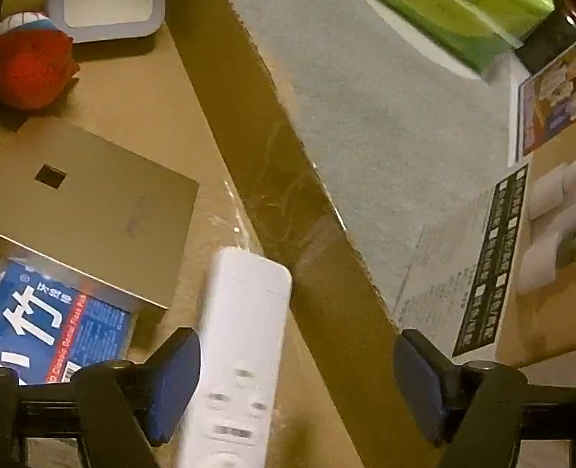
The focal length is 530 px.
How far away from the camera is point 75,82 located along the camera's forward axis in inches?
9.91

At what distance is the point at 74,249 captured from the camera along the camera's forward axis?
0.609 ft

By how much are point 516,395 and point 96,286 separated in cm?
14.5

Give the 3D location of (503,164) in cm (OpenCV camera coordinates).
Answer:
(16.7, -5.3, 39.7)

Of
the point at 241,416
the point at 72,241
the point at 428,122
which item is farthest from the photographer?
the point at 428,122

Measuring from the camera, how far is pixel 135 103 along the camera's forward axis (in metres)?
0.264

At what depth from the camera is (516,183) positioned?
0.825ft

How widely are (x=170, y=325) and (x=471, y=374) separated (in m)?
0.158

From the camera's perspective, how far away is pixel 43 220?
187mm

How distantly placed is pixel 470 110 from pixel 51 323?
0.351m

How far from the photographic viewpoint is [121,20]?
0.830 ft

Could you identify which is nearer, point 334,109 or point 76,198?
point 76,198

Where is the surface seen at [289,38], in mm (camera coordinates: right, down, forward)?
(0, -129, 343)

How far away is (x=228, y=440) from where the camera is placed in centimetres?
20.5

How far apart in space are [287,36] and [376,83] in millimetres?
70

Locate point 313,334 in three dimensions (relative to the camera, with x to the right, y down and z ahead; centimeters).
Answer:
(1.2, 4.6, 24.6)

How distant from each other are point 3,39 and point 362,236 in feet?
0.695

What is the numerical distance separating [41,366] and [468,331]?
0.533 feet

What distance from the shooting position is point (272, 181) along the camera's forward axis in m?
0.244

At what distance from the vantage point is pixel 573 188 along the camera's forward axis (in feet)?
0.667

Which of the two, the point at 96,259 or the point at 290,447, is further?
the point at 290,447

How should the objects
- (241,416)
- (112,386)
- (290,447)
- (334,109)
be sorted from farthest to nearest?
(334,109) → (290,447) → (241,416) → (112,386)
